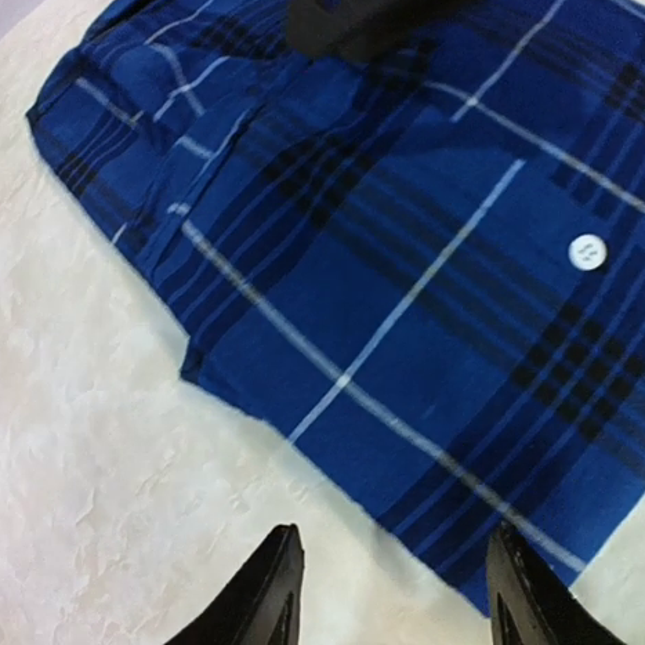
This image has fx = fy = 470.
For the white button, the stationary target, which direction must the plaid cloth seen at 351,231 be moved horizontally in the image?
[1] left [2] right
[2]
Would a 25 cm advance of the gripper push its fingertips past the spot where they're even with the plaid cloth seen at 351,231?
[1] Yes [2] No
[1]
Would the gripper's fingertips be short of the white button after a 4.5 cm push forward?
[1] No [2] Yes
[2]
